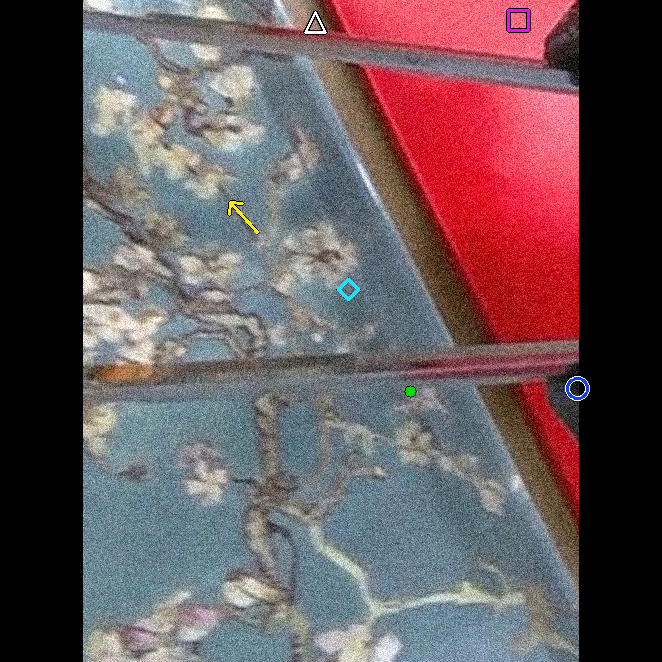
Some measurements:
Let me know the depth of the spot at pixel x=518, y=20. 22.9 cm
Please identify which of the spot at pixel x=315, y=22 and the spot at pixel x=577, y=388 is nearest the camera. the spot at pixel x=577, y=388
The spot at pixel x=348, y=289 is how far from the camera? 23.2 cm
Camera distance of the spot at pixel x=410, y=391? 23.7 cm
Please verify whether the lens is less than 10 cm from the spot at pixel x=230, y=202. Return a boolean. false
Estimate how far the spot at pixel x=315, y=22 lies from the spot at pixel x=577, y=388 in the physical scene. 13.2 cm
